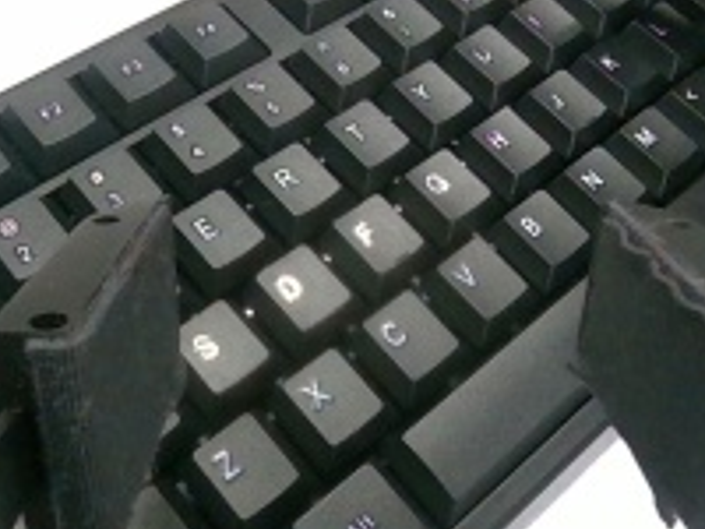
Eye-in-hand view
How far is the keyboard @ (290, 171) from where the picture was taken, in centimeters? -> 15.1
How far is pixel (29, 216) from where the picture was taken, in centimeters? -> 13.8
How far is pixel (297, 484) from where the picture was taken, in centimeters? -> 12.3
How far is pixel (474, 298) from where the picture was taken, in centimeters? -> 14.2
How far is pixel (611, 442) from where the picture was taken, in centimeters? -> 15.1
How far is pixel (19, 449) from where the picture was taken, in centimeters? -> 7.4
